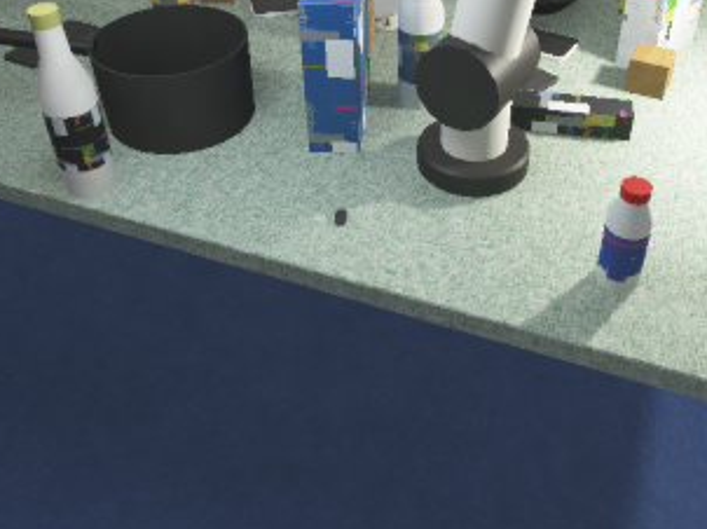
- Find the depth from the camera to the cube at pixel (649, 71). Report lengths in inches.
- Approximately 42.2 inches.
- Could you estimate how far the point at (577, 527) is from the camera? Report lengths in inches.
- Approximately 56.9 inches.
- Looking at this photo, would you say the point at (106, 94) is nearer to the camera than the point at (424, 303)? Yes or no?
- No.
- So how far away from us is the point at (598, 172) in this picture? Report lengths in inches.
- Approximately 38.5 inches.
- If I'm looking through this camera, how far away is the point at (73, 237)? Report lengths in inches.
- Approximately 81.3 inches.
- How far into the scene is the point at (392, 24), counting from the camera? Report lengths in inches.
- Approximately 49.4 inches.
